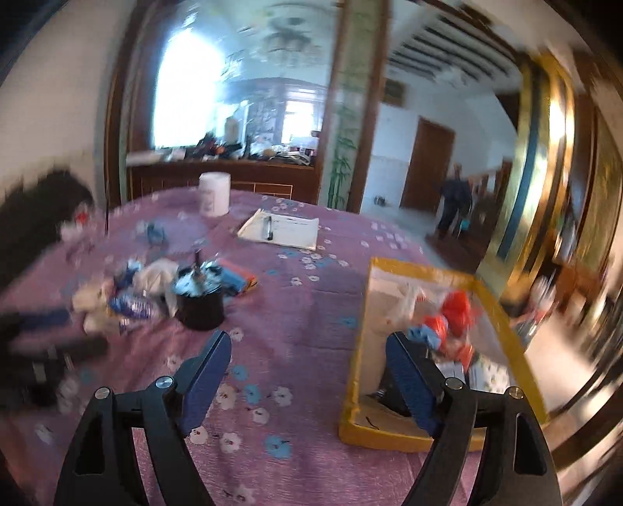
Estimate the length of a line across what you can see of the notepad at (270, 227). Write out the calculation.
True size ≈ 17.9 cm
Opposite edges: (244, 223), (317, 234)
Size in the image = √((317 − 244)² + (234 − 223)²) = 74 px
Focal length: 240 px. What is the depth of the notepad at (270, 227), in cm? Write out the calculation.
Depth = focal length × true size / size in the image = 240 × 17.9 / 74 = 58.1 cm
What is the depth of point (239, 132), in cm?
124.1
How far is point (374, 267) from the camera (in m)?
0.408
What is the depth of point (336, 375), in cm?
23.3
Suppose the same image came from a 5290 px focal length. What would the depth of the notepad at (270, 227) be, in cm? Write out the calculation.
Depth = focal length × true size / size in the image = 5290 × 17.9 / 74 = 1279.6 cm
